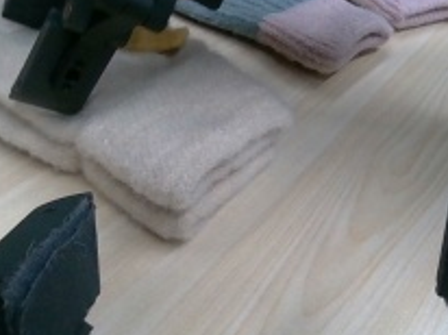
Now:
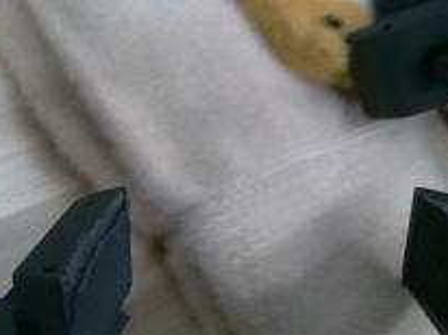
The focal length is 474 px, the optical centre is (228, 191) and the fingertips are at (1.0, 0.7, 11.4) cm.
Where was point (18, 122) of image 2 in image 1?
out of view
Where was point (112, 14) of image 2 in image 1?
[6, 56]
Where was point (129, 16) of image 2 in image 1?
[19, 50]
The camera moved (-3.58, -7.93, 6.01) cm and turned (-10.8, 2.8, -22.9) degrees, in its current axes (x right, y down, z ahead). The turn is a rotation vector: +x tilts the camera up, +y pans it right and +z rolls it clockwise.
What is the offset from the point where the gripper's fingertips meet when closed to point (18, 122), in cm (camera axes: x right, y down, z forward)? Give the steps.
Match in image 1: out of view, so can't triangulate
Depth: about 12.4 cm
Right of the camera = (x - centre x) * depth / focal length = (18 - 228) * 12.4 / 474 = -5.5 cm
Down from the camera = (y - centre y) * depth / focal length = (122 - 191) * 12.4 / 474 = -1.8 cm
Offset = (right, down, depth) - fingertips = (-5.5, -1.8, 12.4) - (1.0, 0.7, 11.4) = (-6.5, -2.5, 1.0) cm
Between the fingers? no
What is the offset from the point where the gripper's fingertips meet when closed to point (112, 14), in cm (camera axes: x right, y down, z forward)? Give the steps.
Match in image 1: (6, 56)
Lens distortion: small
With the camera's turn undone = (6, 56) rotated by (10.8, -2.8, 22.9) degrees = (53, -143)
Shift in y = -143 - 14 = -157 px
Pixels from centre = -143 - 191 = -334 px
Depth = (focal length * move down - pixels from centre * move ahead) / shift = (474 * (-7.93) - (-334) * 6.01) / (-157) = (-3758.82 - (-2007.34)) / (-157) = -1751.48 / (-157) = 11.2 cm
Right of the camera = (x - centre x) * depth / focal length = (112 - 228) * 11.2 / 474 = -2.7 cm
Down from the camera = (y - centre y) * depth / focal length = (14 - 191) * 11.2 / 474 = -4.2 cm
Offset = (right, down, depth) - fingertips = (-2.7, -4.2, 11.2) - (1.0, 0.7, 11.4) = (-3.7, -4.9, -0.2) cm
Between the fingers? no
